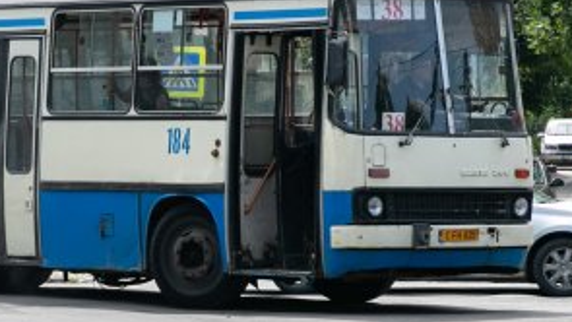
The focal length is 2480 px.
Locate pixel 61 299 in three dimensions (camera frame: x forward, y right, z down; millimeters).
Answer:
(25670, -2329, 1435)

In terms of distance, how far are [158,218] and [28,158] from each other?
198 cm

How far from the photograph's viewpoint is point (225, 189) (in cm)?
2327

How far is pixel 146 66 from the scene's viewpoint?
960 inches

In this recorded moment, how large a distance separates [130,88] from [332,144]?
2.81m

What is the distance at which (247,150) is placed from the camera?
2341 cm

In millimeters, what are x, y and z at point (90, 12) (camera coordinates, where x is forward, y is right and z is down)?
(25067, -1973, -1494)

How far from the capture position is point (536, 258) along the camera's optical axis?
1060 inches

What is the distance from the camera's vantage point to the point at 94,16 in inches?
986

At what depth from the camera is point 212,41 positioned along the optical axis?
939 inches

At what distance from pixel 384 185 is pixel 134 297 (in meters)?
4.49

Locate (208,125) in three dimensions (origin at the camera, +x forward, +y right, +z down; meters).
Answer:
(23.55, -0.74, -0.34)

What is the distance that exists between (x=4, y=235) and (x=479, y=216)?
5200 millimetres

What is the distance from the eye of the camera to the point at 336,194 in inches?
888

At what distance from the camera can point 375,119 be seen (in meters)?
22.7

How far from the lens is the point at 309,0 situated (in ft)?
75.7

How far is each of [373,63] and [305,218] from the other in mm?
1575

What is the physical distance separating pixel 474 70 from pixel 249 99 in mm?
2129
